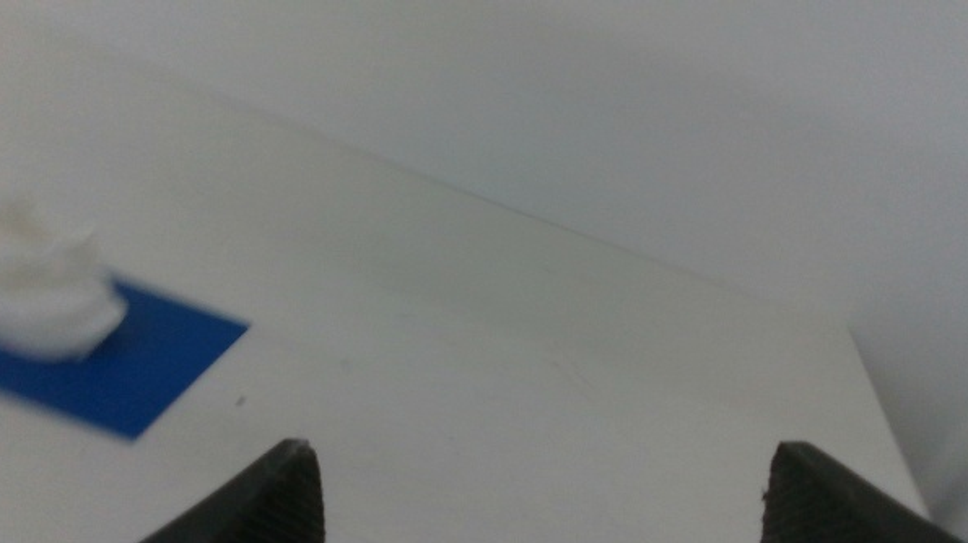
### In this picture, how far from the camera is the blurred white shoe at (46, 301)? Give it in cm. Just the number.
33.2

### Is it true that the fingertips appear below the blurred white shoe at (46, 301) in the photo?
yes

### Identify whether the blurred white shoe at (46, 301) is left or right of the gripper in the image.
left

